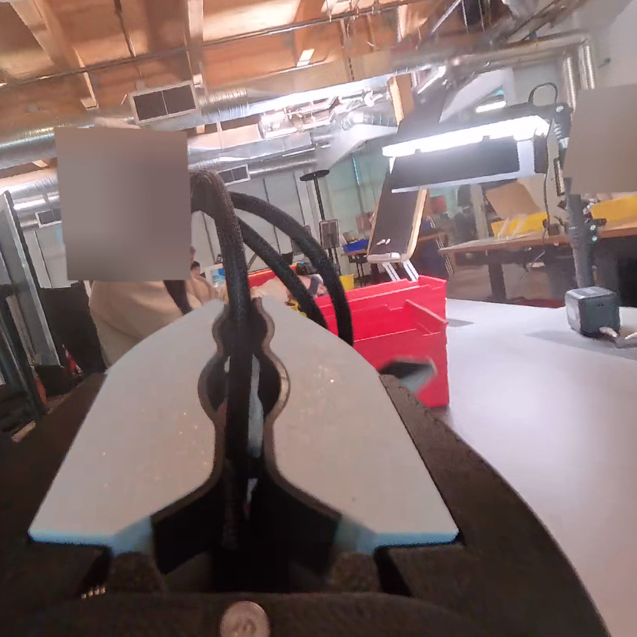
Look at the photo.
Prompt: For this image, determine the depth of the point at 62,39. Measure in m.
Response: Roughly 3.58 meters from the viewpoint.

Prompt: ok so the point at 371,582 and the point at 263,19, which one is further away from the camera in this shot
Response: The point at 263,19 is the farther one.

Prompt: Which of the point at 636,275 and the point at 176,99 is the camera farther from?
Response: The point at 176,99 is more distant.

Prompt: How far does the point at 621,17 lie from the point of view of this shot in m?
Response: 5.19 meters from the camera.

